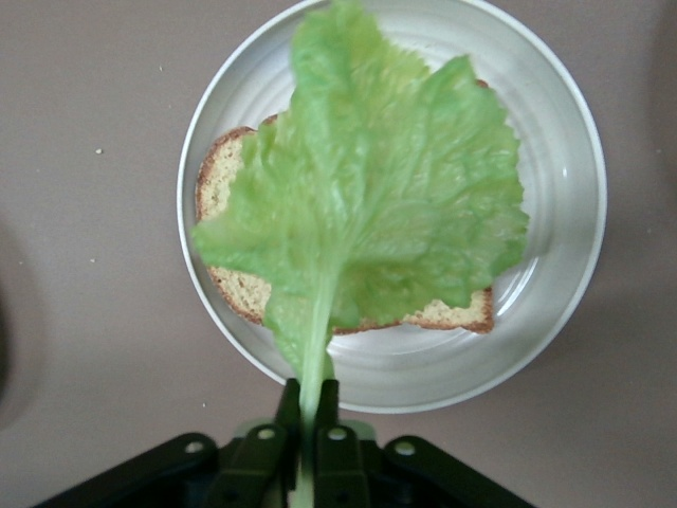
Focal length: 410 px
Camera-to-point at <101, 77> range? Answer: 23.6 cm.
Going by depth from the camera, is the point at <575, 449> the nearer one relative to the point at <463, 194>? Answer: Nope.
Can you tell me whether the point at <131, 360> or the point at <219, 92> is closer to the camera? Answer: The point at <219, 92>.
How far would I have to move to get from the point at <373, 168> to the point at <219, 92> in a straight line? Answer: 11.8 cm.
need distance the point at <463, 194> to the point at <240, 477> Answer: 10.0 cm.
